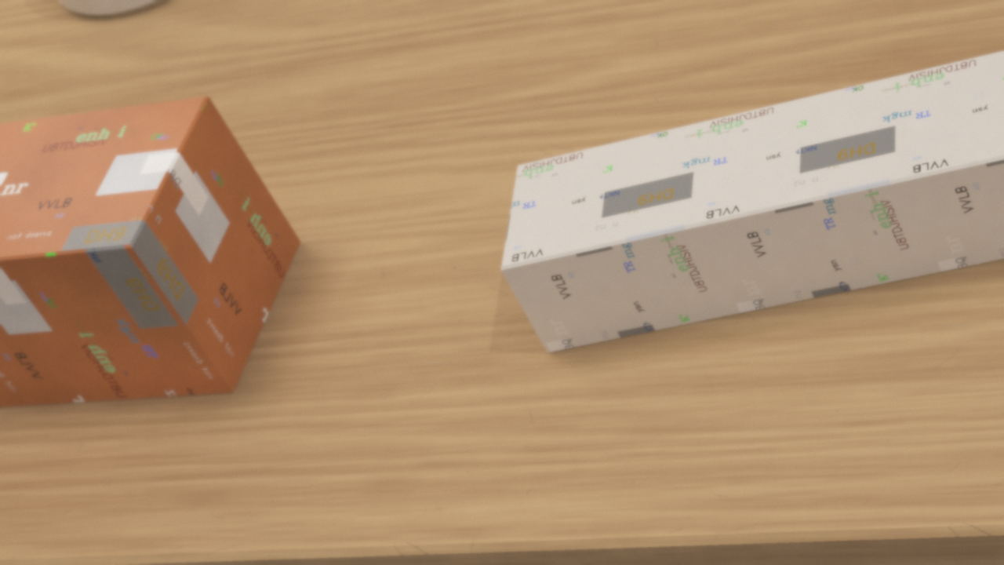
[request] How far does the surface at <249, 262> lie from the point of view of this shot, in centimeters?
[reply] 80.5 cm
[request] The surface at <886, 140> is how far from the camera, in centimeters?
[reply] 69.2 cm
[request] The surface at <916, 263> is how far from the camera, in centimeters?
[reply] 70.0 cm
[request] Along the viewing direction, how far away is the surface at <212, 137>, in centimeters?
[reply] 79.2 cm
[request] what is distance of the surface at <729, 177> to the camera
[centimeters]
[reply] 70.8 cm
[request] Is the gap between the camera and the surface at <449, 396> smaller than 110 cm? Yes or no?
[reply] Yes
